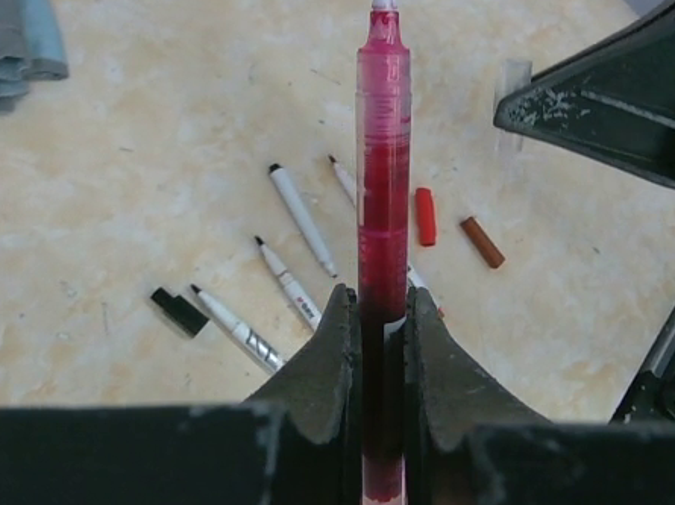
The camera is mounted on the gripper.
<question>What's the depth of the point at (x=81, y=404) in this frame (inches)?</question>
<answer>12.5 in or so.</answer>
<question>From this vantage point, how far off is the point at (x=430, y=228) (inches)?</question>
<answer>Close to 16.4 in.</answer>
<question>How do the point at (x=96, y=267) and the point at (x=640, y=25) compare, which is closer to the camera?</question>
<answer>Looks like the point at (x=640, y=25).</answer>
